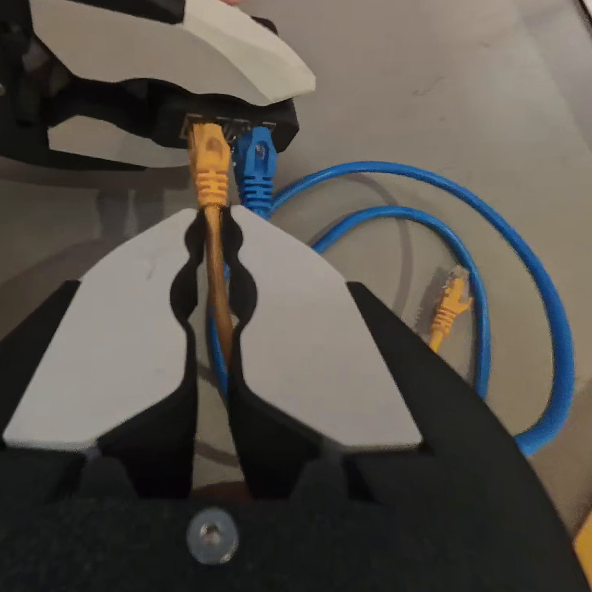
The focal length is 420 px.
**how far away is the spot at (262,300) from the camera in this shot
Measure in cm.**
9.1 centimeters

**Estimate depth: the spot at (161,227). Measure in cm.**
10.6 centimeters

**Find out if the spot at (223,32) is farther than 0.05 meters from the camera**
yes

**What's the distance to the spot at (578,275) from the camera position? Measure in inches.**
12.0 inches

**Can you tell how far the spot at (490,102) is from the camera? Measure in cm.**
29.6 centimeters

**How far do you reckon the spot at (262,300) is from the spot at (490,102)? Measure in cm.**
27.9 centimeters

